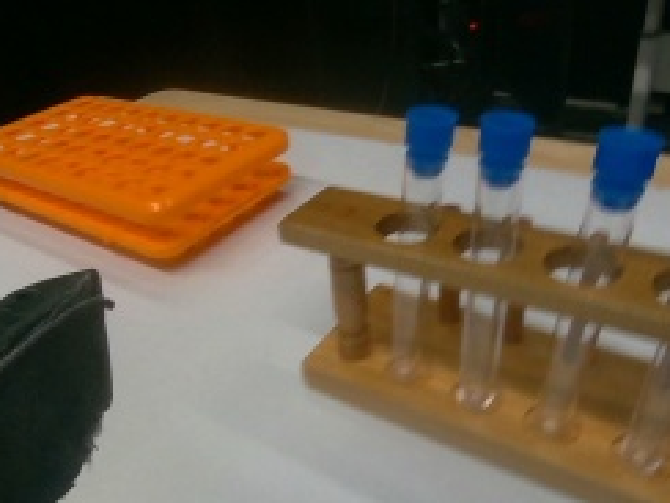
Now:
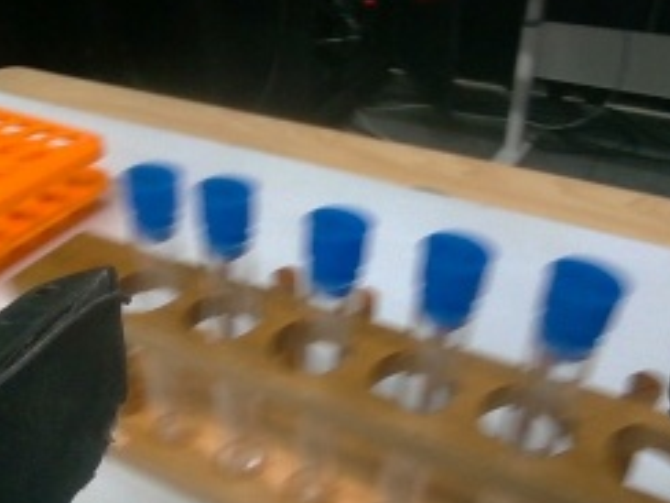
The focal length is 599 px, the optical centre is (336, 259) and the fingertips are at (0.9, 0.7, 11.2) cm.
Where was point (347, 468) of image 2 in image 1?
[586, 408]
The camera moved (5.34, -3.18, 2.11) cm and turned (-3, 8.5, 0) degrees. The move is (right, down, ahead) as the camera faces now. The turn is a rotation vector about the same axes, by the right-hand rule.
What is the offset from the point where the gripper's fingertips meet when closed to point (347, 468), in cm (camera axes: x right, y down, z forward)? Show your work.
In image 1: (586, 408)
Lens distortion: small
With the camera's turn undone = (586, 408) rotated by (3, -8.5, 0) degrees = (485, 369)
Shift in x = 485 - 347 = 138 px
Pixels from centre = 485 - 336 = 149 px
Depth = (focal length * move right - pixels from centre * move ahead) / shift = (599 * 5.34 - 149 * 2.11) / 138 = (3198.66 - 314.39) / 138 = 2884.27 / 138 = 20.9 cm
Right of the camera = (x - centre x) * depth / focal length = (347 - 336) * 20.9 / 599 = 0.4 cm
Down from the camera = (y - centre y) * depth / focal length = (468 - 259) * 20.9 / 599 = 7.3 cm
From the fingertips = (right, down, depth) - fingertips = (0.4, 7.3, 20.9) - (0.9, 0.7, 11.2) = (-0.5, 6.6, 9.7) cm
Between the fingers? no
